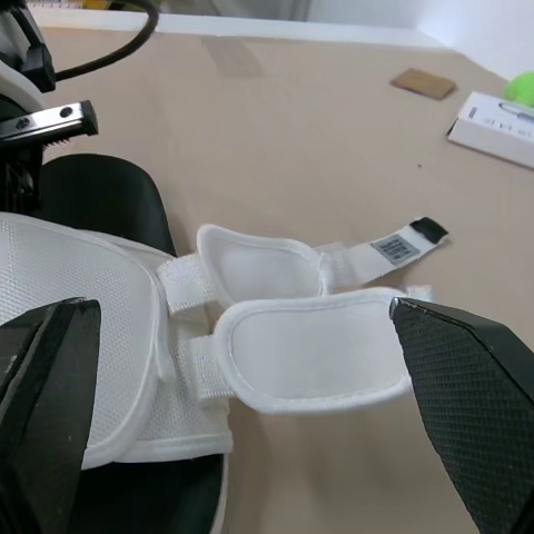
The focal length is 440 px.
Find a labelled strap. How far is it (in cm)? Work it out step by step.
Pixel: (209, 384)
Edge pixels: (195, 338), (217, 399)
Span in the image = sqrt((217 - 195)^2 + (399 - 338)^2) = 65 px
Real span ≈ 2.5 cm
Depth = focal length * real span / span in the image = 440 * 2.5 / 65 = 16.9 cm
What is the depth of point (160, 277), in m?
0.19
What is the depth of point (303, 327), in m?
0.16
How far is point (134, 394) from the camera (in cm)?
14.6
